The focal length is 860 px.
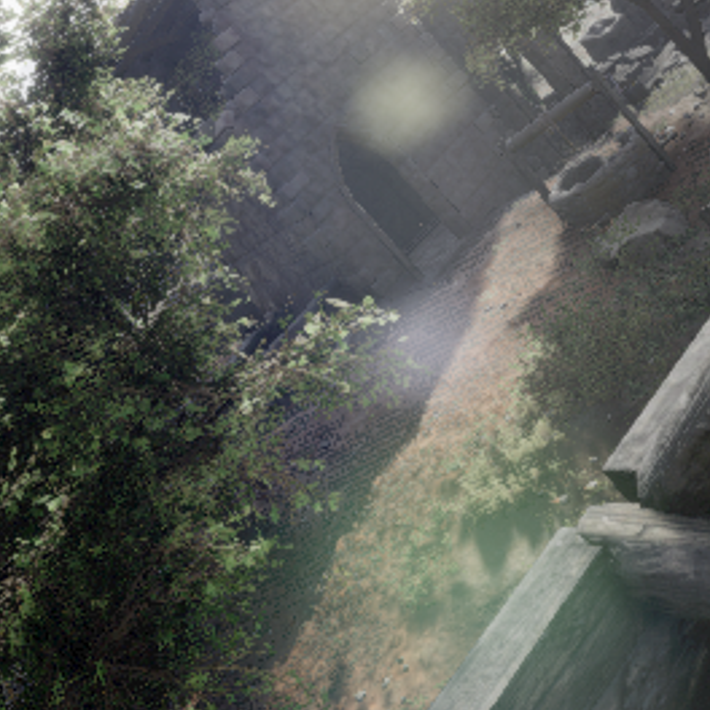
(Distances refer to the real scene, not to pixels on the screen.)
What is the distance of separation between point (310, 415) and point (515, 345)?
15.8 feet

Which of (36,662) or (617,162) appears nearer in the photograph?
(36,662)

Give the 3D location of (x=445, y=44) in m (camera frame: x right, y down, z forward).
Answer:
(2.49, -8.51, 22.21)

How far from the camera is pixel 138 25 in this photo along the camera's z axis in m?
20.0

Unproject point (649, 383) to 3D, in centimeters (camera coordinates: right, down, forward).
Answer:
(326, 25, 944)

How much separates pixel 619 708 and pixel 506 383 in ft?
22.0

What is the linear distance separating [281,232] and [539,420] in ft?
38.7

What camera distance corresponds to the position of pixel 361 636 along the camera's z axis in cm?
938

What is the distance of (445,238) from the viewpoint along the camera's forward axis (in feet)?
73.5

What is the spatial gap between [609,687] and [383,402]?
940cm

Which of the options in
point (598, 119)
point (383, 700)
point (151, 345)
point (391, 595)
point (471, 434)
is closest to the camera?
point (151, 345)

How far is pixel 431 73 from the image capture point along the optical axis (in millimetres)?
20518

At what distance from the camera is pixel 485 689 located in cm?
372

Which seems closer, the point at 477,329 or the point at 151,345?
the point at 151,345

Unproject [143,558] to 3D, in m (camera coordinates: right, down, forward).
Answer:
(-0.91, 0.85, 4.11)

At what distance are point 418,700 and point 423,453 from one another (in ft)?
10.4

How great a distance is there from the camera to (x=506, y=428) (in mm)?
9773

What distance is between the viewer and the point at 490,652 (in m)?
3.88

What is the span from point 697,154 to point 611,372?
5.79 metres

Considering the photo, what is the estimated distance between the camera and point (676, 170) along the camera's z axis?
44.7ft

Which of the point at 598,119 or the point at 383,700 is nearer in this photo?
the point at 383,700

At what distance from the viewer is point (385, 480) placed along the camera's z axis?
36.0 ft

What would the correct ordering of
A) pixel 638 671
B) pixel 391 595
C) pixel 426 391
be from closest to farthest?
pixel 638 671 < pixel 391 595 < pixel 426 391
